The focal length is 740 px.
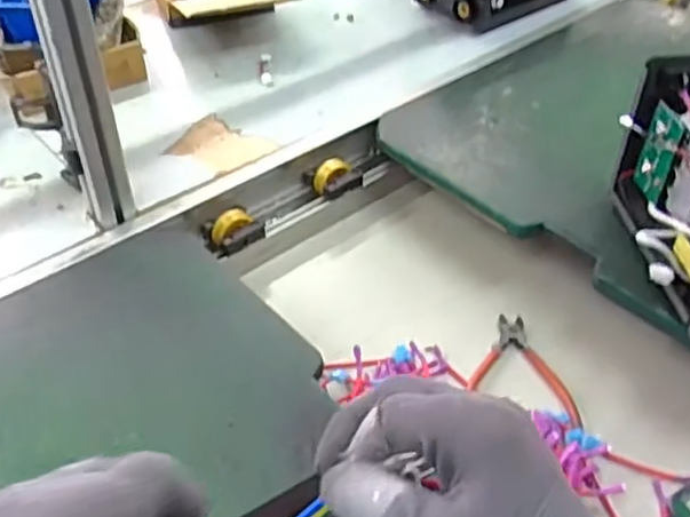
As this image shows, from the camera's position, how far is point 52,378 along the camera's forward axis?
24.71 inches

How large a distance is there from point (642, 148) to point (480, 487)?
53.8 centimetres

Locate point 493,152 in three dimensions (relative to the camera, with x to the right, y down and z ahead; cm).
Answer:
(17.6, -12.6, 87.8)

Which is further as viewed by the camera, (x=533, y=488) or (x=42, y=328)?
(x=42, y=328)

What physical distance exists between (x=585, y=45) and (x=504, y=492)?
0.971 meters

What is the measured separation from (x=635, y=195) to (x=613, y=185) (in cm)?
4.1

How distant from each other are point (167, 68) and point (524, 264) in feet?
2.271

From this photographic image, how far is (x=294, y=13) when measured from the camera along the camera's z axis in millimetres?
1153

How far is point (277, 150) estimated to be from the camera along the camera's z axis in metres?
0.878

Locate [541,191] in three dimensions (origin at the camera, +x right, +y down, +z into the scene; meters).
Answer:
(0.218, -0.075, 0.823)

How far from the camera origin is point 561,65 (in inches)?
39.85

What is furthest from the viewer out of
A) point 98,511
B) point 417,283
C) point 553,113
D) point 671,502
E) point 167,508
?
point 553,113

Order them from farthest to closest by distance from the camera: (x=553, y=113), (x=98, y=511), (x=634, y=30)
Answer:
(x=634, y=30)
(x=553, y=113)
(x=98, y=511)

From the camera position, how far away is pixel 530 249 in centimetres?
84.6

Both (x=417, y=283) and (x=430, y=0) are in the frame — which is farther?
(x=430, y=0)

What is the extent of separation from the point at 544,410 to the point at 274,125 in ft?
1.507

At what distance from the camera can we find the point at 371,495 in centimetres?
28.8

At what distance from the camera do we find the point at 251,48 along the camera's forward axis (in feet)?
3.501

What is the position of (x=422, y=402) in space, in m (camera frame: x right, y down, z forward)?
(0.031, 0.057, 0.303)

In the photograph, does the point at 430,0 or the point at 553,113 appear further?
the point at 430,0

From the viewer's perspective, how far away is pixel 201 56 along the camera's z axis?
3.423ft

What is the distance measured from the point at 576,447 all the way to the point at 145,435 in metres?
0.368

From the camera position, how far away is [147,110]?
123.0 cm
